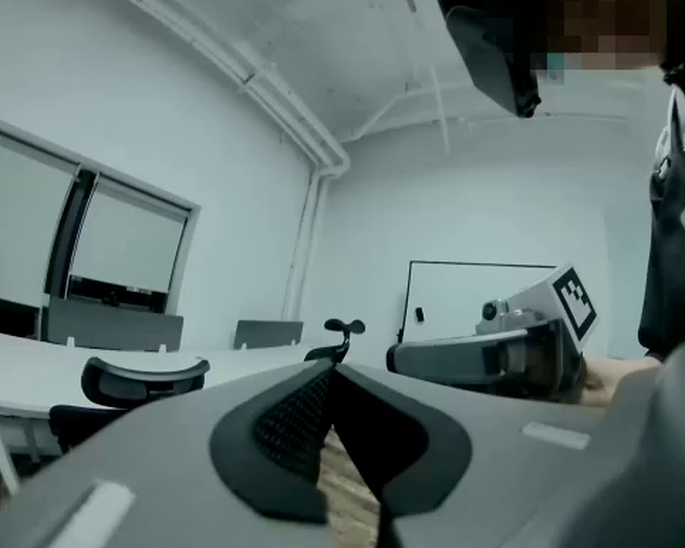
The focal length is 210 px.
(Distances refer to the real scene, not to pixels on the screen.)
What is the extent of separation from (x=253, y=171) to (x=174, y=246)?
95.1 centimetres

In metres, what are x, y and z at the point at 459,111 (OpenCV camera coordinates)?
(1.297, -1.724, 1.804)

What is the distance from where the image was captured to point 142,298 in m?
1.25

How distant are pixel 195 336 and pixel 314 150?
2.09 m

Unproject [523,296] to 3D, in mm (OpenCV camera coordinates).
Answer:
(165, 23, 165)

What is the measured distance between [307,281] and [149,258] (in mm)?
1554

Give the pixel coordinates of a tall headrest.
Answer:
(338, 329)

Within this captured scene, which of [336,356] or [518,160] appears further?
[518,160]

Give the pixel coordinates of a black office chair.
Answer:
(141, 382)

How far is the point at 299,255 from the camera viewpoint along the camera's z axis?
231.1cm

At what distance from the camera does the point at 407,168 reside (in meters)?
2.26

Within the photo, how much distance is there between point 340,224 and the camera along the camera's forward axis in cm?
248.2

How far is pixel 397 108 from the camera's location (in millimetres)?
2151

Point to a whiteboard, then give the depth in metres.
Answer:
(473, 298), 1.562 metres

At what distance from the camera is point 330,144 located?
6.529ft

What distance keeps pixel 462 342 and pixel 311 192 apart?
253.5 cm

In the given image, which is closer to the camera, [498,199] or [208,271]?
[208,271]

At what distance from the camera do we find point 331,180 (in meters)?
2.63

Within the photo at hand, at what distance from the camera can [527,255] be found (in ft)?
5.21
